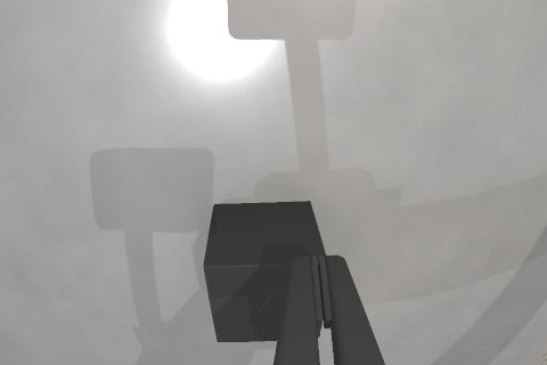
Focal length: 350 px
Question: How far does point (7, 173) lie from the point of view of this shot (inches)?
Answer: I'd say 6.5 inches.

Question: Point (101, 242) or the cube: which one is nearer the fingertips?
Answer: The cube.

Question: What's the distance from the claw tips to point (531, 290) (inches)?
Answer: 10.2 inches from the fingertips.

Question: Determine the left-right offset of point (7, 173) from the fingertips. (Unit: inches)
Answer: Estimate: 6.9 inches left.

